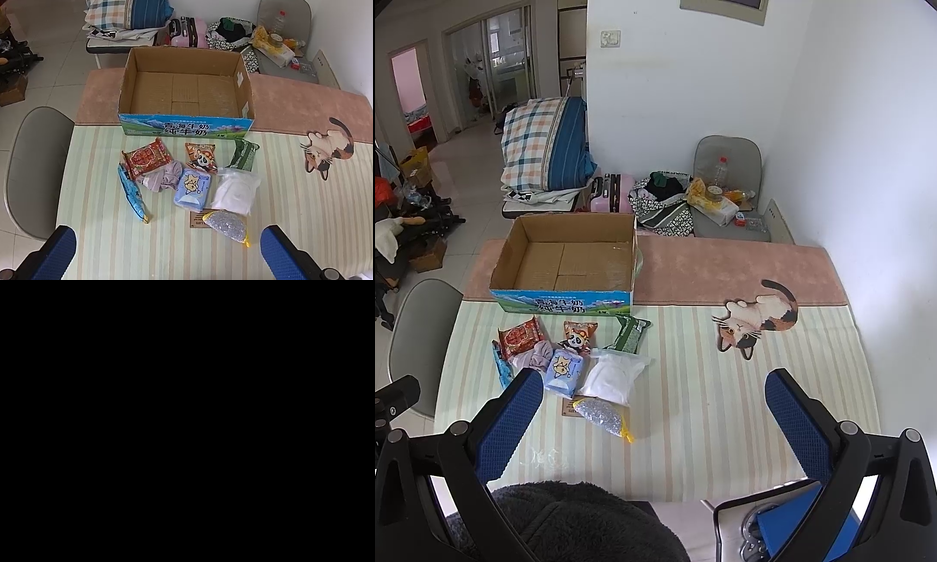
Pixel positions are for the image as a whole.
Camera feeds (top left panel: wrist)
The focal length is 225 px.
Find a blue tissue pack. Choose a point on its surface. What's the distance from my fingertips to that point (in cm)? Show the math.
Where the fingertips would meet: at (167, 219), depth ≈ 13.1 cm
Blue tissue pack: at (192, 192), depth ≈ 52.2 cm
Ahead = object depth − fingertip depth = 52.2 − 13.1 = 39.1 cm
Right of the fingertips ≈ 6.0 cm
Down from the fingertips ≈ 4.0 cm
Distance = √(ahead² + right² + down²) = √(39.1² + 6.0² + 4.0²) = 39.8 cm
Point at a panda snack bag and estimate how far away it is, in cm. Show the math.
Location: (201, 156)
Opposite edges: (187, 157), (215, 158)
Size in pixels = √((215 − 187)² + (158 − 157)²) = 28 px
Real size ≈ 6.9 cm
Distance from the camera = focal length × real size / size in pixels = 225 × 6.9 / 28 = 55.4 cm
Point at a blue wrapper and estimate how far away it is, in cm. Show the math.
Location: (132, 194)
Opposite edges: (122, 163), (142, 222)
Size in pixels = √((142 − 122)² + (222 − 163)²) = 62 px
Real size ≈ 15.2 cm
Distance from the camera = focal length × real size / size in pixels = 225 × 15.2 / 62 = 55.2 cm
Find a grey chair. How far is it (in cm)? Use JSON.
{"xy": [35, 168], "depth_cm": 50.2}
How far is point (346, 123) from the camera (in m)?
0.639
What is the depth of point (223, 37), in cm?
119.0
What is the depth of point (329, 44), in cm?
93.1
